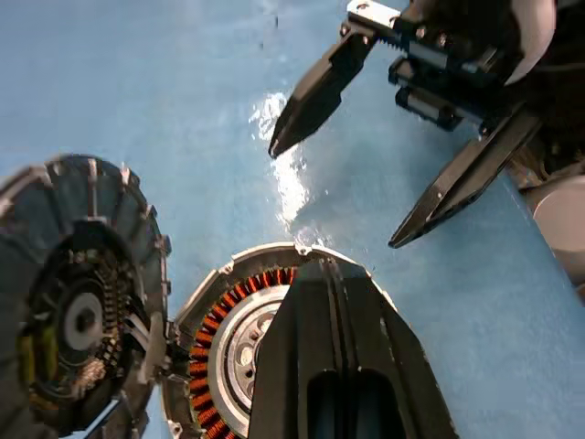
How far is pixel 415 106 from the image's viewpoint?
0.185 metres

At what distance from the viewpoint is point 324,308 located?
2.93 inches

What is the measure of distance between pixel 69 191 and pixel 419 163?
183 millimetres

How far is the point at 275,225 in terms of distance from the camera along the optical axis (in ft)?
0.663

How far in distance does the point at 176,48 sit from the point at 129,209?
23.4 cm

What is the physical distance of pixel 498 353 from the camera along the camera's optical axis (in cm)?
16.0

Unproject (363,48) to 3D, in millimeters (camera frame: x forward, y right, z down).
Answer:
(175, 34, -86)

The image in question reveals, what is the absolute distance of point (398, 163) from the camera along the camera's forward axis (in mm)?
215

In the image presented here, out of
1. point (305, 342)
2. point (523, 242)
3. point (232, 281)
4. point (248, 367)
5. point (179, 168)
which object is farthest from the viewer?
point (179, 168)

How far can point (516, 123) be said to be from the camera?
0.141m

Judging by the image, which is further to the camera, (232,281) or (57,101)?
(57,101)

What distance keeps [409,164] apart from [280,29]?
171 millimetres

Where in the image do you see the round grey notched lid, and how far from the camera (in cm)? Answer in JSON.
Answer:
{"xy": [74, 302], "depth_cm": 9.8}

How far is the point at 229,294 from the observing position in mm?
160

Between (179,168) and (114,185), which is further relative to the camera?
(179,168)

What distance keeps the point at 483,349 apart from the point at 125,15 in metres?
0.392

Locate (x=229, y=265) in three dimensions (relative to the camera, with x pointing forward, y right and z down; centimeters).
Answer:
(16.1, -2.8, 1.9)

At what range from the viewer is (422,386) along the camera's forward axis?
60 millimetres
